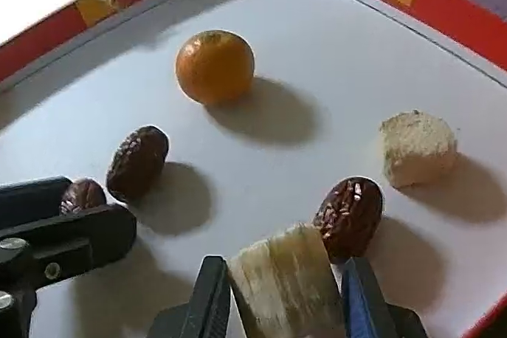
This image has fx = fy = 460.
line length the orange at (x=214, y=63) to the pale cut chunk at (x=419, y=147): 8.6 centimetres.
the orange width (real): 3.3 centimetres.
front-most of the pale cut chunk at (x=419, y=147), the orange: The pale cut chunk.
